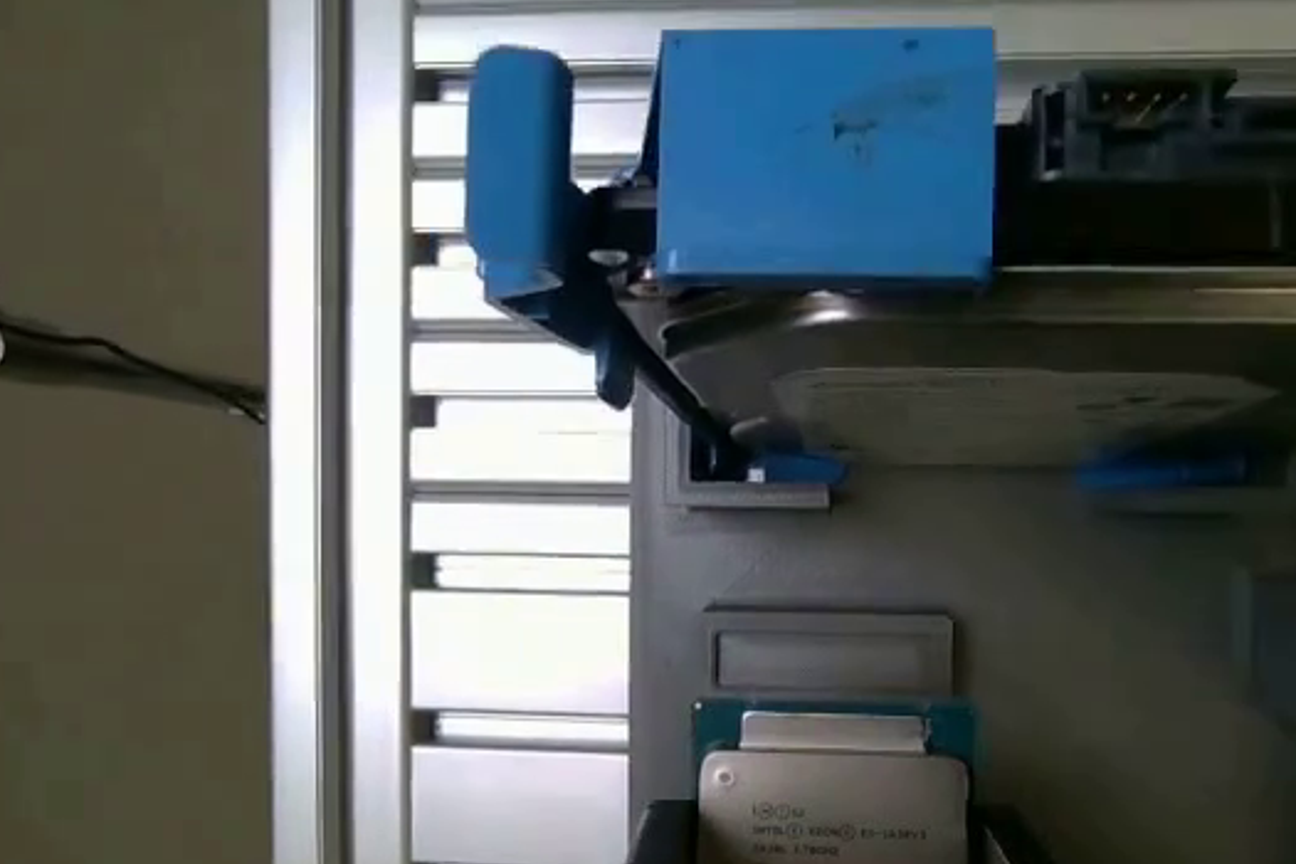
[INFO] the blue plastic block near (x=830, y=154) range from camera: 0.07 metres
